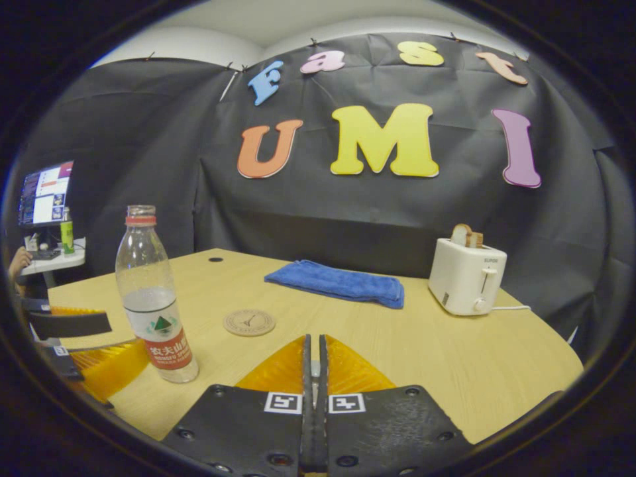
Is the camera more than 0.7m away from the spot at pixel column 424, row 307?
Answer: No
Work out how far the folded blue towel near column 338, row 283 is from the camera's viewpoint. (Unit: m) Reply in plain English.
Answer: Close to 0.518m.
How far is it from the white toaster near column 466, row 276 over to the folded blue towel near column 338, row 283, in m? Reply in plain English.
Answer: Roughly 0.306m.
Which is more close to camera, the spot at pixel column 161, row 169 or the white toaster near column 466, row 276? Reply in plain English.
Answer: That would be the white toaster near column 466, row 276.
